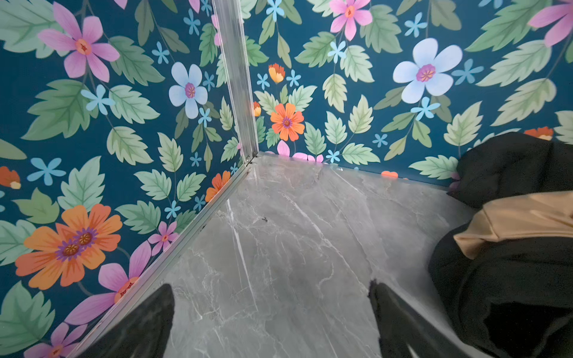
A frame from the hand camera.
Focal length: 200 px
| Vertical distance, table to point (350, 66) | 7.3 inches |
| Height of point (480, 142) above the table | 3.2 inches |
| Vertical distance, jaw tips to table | 6.7 inches |
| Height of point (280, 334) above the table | 0.0 inches |
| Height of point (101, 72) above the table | 8.9 inches |
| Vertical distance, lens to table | 10.6 inches |
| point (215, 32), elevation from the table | 9.6 inches |
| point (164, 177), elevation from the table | 2.6 inches |
